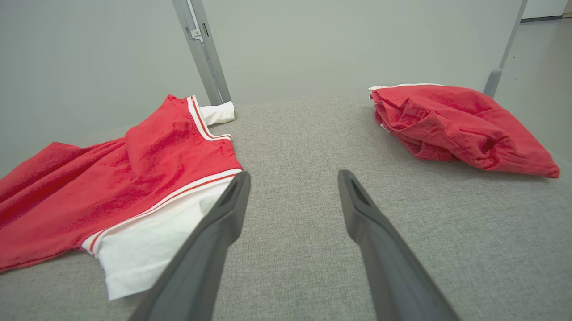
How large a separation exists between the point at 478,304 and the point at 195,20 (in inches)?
31.19

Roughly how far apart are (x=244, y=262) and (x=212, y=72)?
2.221 feet

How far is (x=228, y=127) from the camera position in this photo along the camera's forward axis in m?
0.359

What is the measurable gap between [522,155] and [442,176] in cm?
6.8

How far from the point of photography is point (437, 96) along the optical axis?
0.269 metres

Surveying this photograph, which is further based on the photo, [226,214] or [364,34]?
[364,34]

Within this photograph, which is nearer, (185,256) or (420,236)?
(185,256)

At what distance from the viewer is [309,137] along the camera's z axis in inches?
11.90

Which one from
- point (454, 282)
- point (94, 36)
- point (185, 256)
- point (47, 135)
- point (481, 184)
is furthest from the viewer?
point (47, 135)

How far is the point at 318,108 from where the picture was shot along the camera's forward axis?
37.5 cm

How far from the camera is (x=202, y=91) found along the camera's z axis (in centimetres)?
73.7

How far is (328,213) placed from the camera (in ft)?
0.670

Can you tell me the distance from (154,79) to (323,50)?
0.549m

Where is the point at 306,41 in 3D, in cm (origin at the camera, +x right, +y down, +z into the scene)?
(6.5, -36.6, 66.9)

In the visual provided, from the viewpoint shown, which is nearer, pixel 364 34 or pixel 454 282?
pixel 454 282

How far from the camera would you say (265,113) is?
15.54 inches

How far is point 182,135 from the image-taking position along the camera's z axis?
0.313 meters

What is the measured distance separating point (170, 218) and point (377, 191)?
193 millimetres

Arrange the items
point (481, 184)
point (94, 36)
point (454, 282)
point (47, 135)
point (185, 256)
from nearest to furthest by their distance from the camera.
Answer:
1. point (185, 256)
2. point (454, 282)
3. point (481, 184)
4. point (94, 36)
5. point (47, 135)

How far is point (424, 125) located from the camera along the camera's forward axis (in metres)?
0.202

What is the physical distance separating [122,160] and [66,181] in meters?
0.071

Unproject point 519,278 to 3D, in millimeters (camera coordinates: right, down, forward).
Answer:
(166, 84, 147)

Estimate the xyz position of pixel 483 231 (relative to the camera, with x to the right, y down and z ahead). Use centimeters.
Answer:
(16.1, 5.7, 17.4)
